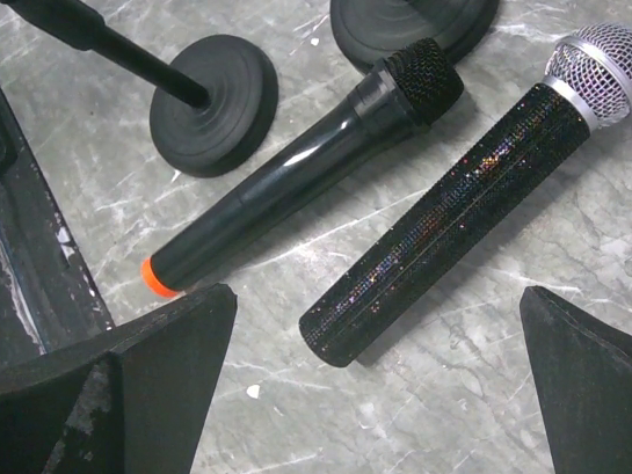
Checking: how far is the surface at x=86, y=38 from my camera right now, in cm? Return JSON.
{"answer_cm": 29.7}

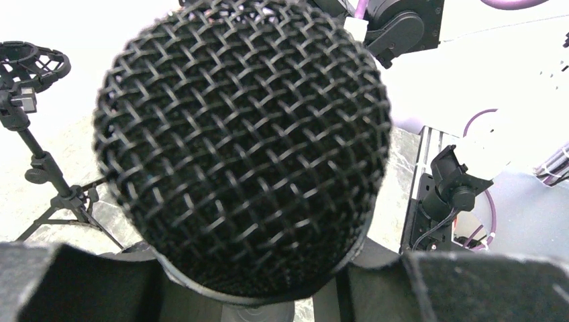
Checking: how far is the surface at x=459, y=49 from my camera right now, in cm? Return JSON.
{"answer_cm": 61.4}

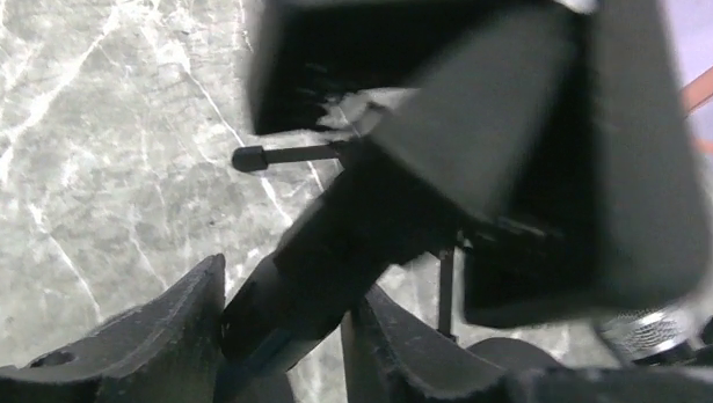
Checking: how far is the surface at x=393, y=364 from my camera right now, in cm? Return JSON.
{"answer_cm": 7.6}

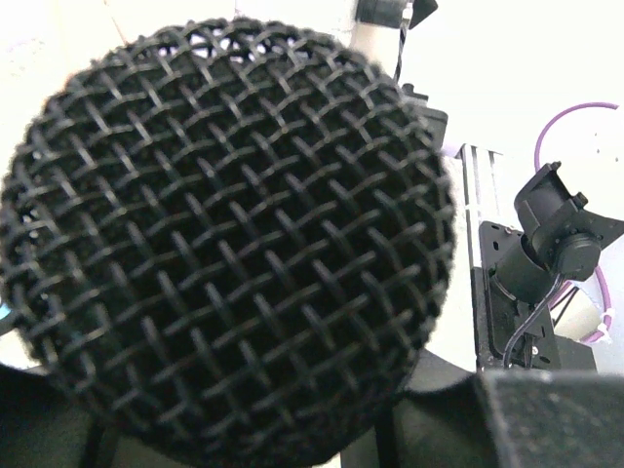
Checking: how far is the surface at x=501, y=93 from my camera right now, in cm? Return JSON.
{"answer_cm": 62.7}

